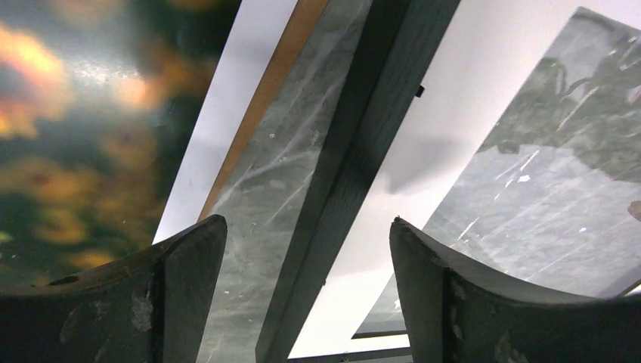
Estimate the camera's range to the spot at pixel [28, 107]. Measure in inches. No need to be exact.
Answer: 5
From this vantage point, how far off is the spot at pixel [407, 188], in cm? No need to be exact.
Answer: 16
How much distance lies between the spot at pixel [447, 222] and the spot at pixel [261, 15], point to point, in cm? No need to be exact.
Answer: 17
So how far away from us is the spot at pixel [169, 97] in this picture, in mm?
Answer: 127
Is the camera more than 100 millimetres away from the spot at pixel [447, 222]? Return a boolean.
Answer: true
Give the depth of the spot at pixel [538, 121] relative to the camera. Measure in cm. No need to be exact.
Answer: 18
